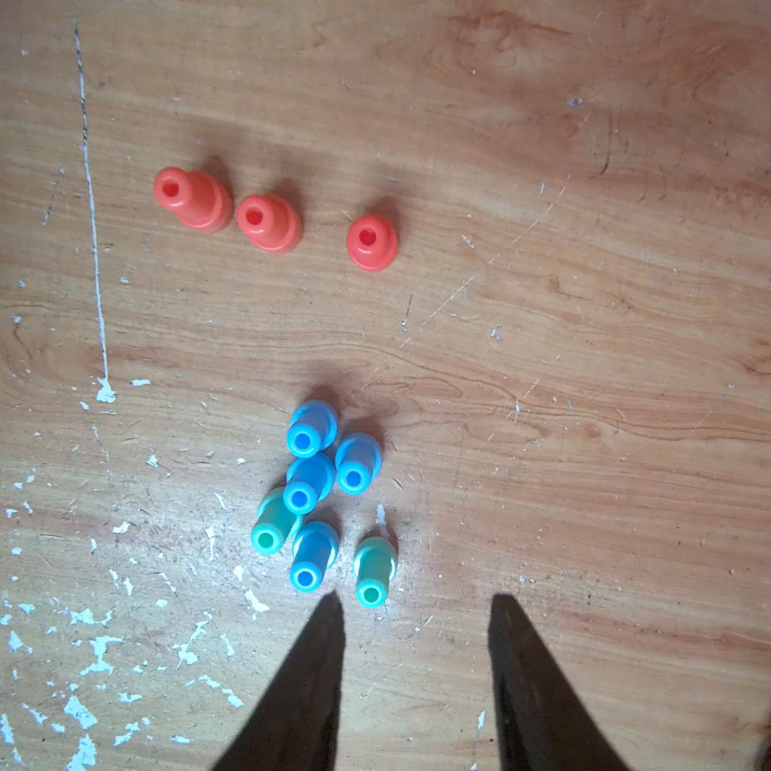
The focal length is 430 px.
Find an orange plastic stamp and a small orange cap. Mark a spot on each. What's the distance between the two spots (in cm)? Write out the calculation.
Orange plastic stamp: at (189, 194), depth ≈ 19.4 cm
Small orange cap: at (374, 236), depth ≈ 20.4 cm
Difference across the image ≈ 8.3 cm
Depth difference = 20.4 − 19.4 = 1.0 cm
Distance = √(difference across the image² + depth difference²) = √(8.3² + 1.0²) = 8.4 cm
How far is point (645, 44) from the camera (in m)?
0.22
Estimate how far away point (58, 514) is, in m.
0.25
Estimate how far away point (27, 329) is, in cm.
23.7
